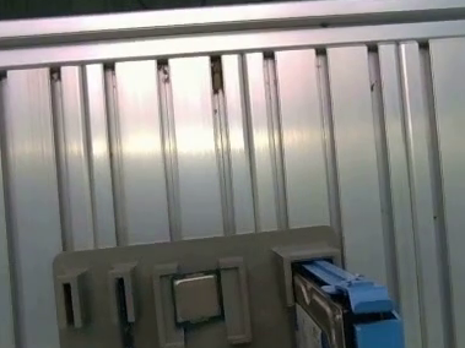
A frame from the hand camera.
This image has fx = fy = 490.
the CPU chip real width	31 millimeters.
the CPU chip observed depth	343 millimeters.
